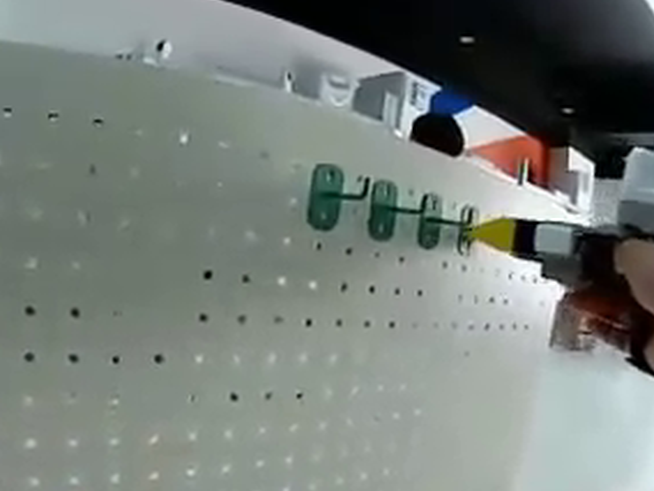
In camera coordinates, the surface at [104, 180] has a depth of 9.6 inches.
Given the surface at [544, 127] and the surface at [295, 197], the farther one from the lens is the surface at [544, 127].
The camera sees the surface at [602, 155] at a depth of 184.5 inches.
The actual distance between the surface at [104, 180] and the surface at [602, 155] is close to 217.4 inches.
